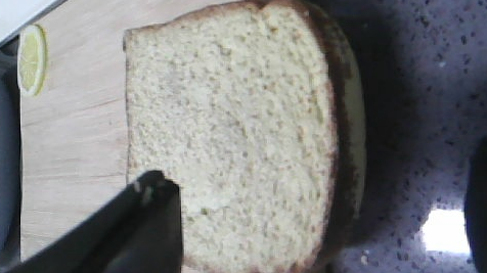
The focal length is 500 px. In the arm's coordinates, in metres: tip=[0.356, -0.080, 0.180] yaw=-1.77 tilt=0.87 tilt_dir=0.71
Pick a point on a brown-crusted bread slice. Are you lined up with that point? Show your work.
Brown-crusted bread slice: at (245, 92)
Spot straight below the gripper: (469, 179)
Error right in the image ≈ -0.073 m
Error up in the image ≈ 0.032 m
Image right, in the arm's axes = (cos(yaw), sin(yaw)) = (cos(-1.77), sin(-1.77)) = (-0.198, -0.980)
Image up, in the arm's axes = (-sin(yaw), cos(yaw)) = (0.980, -0.198)
Move = error right × image right + error up × image up = -0.073 × (-0.198, -0.980) + 0.032 × (0.980, -0.198) = (0.046, 0.065) m
New position = tip + move = (0.356, -0.080) + (0.046, 0.065) = (0.402, -0.015) m
Length of the move = √(0.046² + 0.065²) = 0.080 m
Lined up (within 0.02 m)? 0.080 ≥ 0.02, so no
